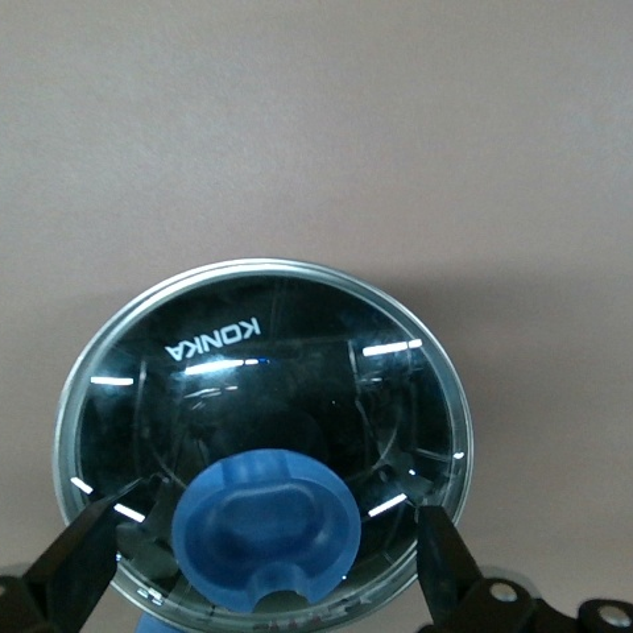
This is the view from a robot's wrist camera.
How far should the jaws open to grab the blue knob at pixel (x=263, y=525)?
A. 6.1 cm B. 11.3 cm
A. 6.1 cm
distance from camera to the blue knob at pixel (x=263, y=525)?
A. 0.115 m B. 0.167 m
B. 0.167 m
